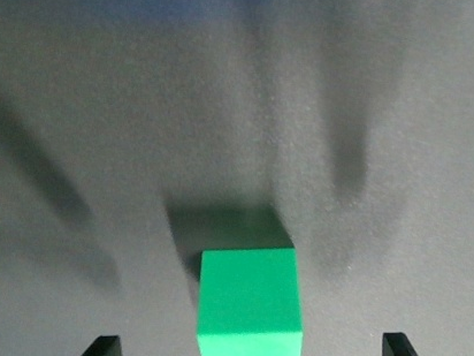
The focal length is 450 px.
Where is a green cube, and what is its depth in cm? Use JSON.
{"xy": [250, 311], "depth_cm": 15.2}
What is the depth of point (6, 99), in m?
0.12
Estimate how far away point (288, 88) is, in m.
0.12
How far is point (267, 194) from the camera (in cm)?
14.7
